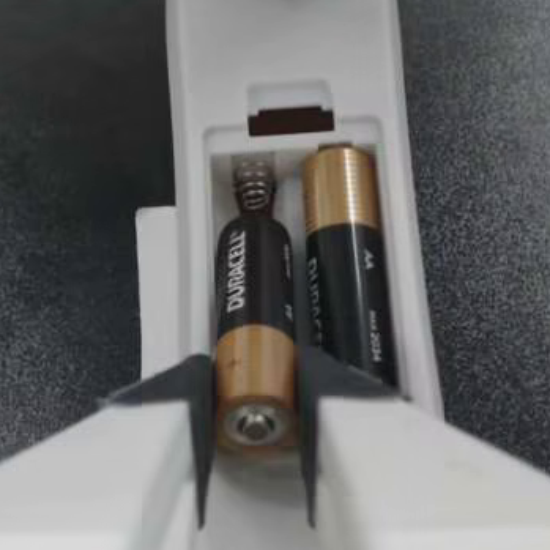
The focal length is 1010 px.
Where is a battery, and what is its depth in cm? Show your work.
Location: (345, 259)
Opposite edges: (308, 271), (385, 263)
Apparent size = sqrt((385 - 308)^2 + (271 - 263)^2) = 77 px
Actual size ≈ 1.4 cm
Depth = focal length * actual size / apparent size = 1010 * 1.4 / 77 = 18.4 cm
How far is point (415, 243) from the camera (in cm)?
17.6
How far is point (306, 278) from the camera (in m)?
0.181
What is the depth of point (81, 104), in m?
0.215
